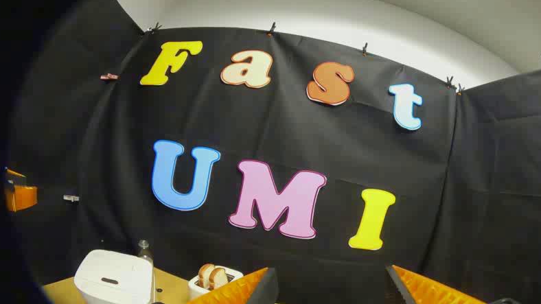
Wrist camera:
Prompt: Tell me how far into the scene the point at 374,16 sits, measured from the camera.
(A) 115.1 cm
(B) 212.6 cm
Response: (A) 115.1 cm

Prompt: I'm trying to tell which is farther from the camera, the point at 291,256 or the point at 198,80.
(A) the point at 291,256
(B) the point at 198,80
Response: (B) the point at 198,80

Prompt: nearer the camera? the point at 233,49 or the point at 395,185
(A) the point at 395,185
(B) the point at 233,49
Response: (A) the point at 395,185

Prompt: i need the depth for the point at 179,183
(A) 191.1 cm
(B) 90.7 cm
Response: (B) 90.7 cm

